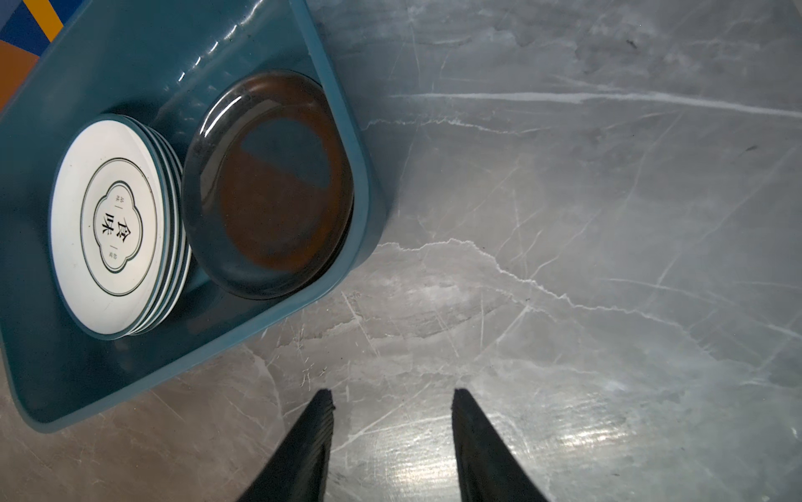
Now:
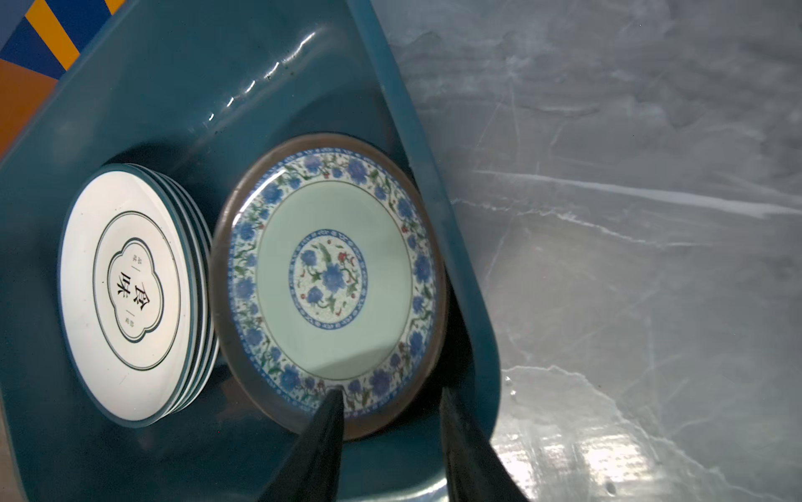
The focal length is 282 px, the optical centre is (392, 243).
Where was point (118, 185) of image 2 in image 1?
[105, 134]
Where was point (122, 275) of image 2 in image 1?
[106, 215]
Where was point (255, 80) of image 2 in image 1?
[217, 41]
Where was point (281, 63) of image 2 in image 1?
[238, 26]
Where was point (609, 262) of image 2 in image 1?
[485, 151]
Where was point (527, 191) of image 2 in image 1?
[426, 106]
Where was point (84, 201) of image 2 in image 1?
[73, 152]
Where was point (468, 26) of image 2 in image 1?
out of view
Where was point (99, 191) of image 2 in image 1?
[88, 142]
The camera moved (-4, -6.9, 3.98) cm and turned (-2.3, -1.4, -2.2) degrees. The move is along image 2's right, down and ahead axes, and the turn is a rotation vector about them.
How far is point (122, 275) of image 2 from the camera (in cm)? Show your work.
Match in image 1: (106, 215)
Lens distortion: small
With the camera's turn undone = (106, 215) rotated by (2.3, 1.4, 2.2) degrees = (120, 194)
Disparity in y = 194 - 275 = -81 px
Pixels from centre = 194 - 243 = -49 px
Depth = (focal length * move down - pixels from centre * move ahead) / disparity = (282 * (-6.9) - (-49) * 3.98) / (-81) = (-1945.8 - (-195.02)) / (-81) = -1750.78 / (-81) = 21.6 cm
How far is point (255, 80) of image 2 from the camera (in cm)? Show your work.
Match in image 1: (217, 41)
Lens distortion: small, but non-square pixels can throw off triangulation
Depth ≈ 19.6 cm
